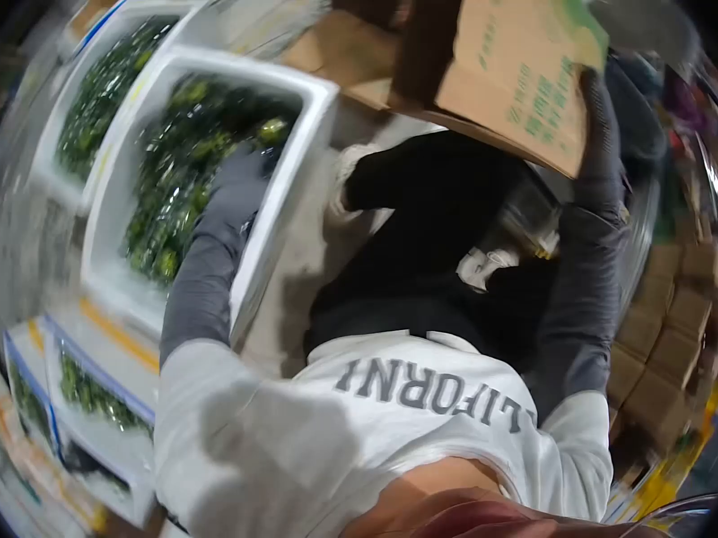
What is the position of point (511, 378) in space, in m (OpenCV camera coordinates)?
(0.153, 0.108, 0.231)

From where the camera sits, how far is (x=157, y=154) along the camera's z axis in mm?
411

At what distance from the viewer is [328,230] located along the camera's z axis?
0.667 m

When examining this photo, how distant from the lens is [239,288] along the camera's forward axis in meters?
0.391

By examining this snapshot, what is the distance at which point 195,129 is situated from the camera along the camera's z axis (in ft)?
1.325

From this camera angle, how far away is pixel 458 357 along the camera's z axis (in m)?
0.234

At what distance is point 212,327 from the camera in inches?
12.31

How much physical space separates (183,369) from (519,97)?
352 millimetres

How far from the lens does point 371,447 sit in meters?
0.164

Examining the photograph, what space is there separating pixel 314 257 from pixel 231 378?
518 millimetres

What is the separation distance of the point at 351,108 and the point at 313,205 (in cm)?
26.7

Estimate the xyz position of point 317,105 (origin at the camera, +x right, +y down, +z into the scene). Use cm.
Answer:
(-6.3, -25.3, 36.9)

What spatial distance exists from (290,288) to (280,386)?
0.521m

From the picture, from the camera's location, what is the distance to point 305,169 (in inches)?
25.64

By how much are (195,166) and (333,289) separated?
0.349 metres

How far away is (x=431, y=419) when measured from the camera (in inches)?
7.57

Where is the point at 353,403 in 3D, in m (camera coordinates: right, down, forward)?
(-0.004, 0.098, 0.185)

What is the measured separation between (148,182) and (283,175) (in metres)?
0.323
